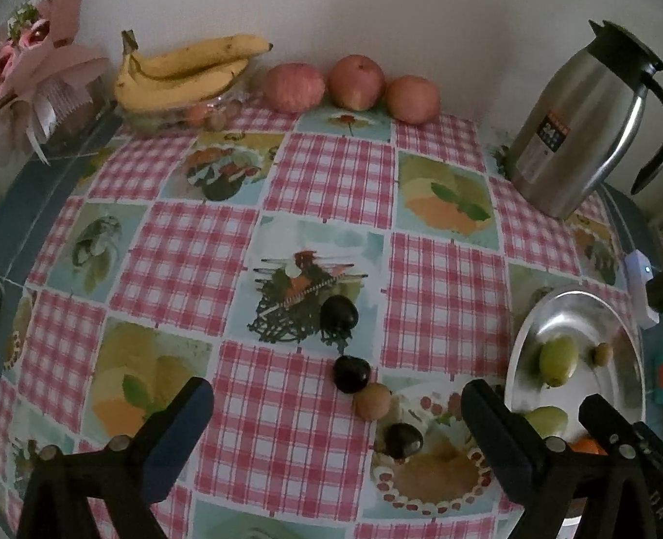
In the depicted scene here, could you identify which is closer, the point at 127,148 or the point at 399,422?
the point at 399,422

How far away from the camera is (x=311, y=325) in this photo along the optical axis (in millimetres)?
227

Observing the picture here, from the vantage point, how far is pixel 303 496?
166 mm

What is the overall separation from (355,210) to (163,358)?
0.702ft

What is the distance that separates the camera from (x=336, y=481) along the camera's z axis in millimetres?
173

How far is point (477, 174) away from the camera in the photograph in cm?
32.2

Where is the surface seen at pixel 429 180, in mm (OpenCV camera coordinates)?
(106, -99, 304)

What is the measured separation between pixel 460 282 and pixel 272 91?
0.306 m

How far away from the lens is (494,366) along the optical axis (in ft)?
0.715

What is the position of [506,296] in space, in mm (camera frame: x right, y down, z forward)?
(167, 24, 249)

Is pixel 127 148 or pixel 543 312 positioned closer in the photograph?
pixel 543 312

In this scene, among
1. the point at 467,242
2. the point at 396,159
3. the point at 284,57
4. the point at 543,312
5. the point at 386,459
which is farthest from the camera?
the point at 284,57

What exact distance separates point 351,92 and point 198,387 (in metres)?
0.366

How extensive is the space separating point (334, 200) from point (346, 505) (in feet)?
0.857

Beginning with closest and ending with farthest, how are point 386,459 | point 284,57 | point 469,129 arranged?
point 386,459 < point 284,57 < point 469,129

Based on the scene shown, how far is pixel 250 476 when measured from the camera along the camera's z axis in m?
0.170

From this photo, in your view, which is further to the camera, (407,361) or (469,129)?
(469,129)

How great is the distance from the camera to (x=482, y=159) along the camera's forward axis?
0.341 meters

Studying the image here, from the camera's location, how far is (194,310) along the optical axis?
0.226 m

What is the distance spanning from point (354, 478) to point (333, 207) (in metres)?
0.232

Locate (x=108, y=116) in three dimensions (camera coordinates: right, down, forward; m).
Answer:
(-0.393, -0.282, 0.367)

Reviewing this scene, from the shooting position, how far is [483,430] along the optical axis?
81 millimetres

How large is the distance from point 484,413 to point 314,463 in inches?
5.74
